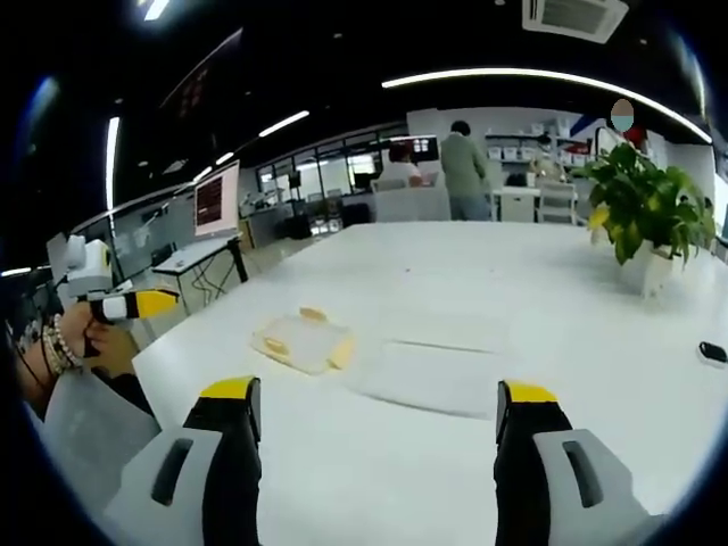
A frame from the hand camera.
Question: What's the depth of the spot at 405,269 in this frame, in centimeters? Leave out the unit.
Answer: 60.9

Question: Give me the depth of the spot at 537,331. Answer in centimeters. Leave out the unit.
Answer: 30.2

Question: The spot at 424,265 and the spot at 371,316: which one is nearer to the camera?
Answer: spot at 371,316

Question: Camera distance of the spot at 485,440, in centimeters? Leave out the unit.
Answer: 17.6

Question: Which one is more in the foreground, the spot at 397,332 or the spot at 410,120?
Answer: spot at 397,332

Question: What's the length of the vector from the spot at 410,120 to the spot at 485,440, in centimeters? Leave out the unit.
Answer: 651.0

